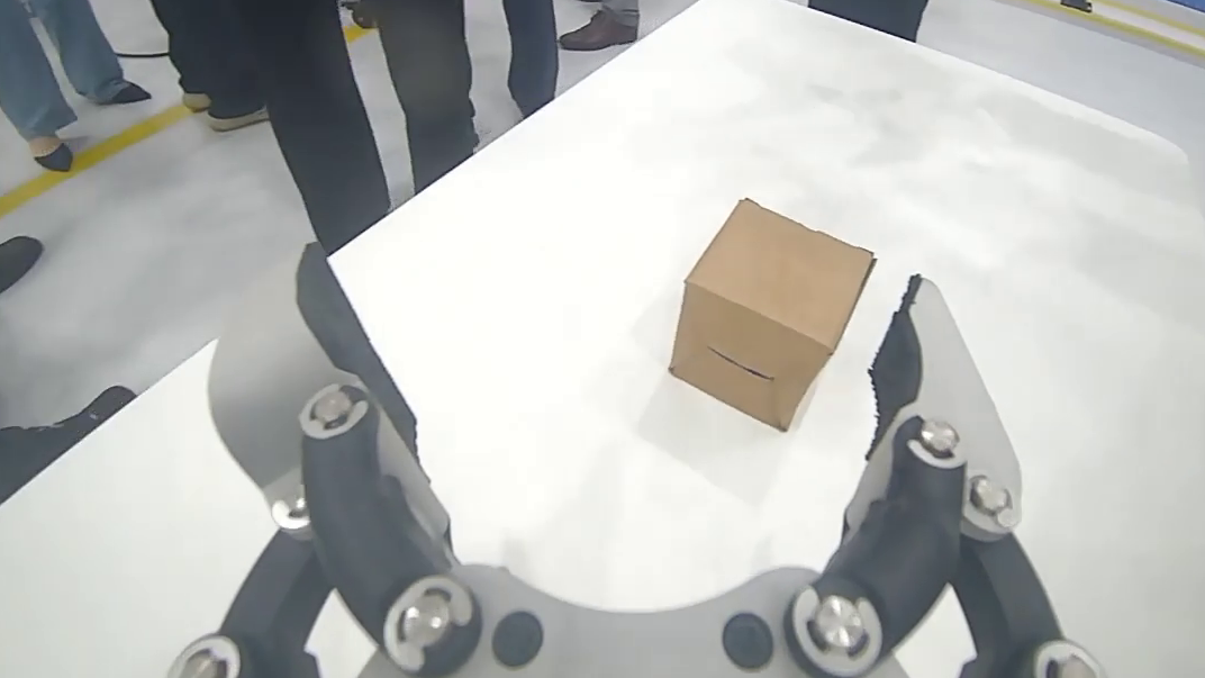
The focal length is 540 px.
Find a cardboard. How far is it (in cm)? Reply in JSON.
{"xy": [773, 289], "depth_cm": 27.0}
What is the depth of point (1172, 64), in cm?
210.7
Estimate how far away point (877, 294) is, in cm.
39.0
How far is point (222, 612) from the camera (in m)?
0.220
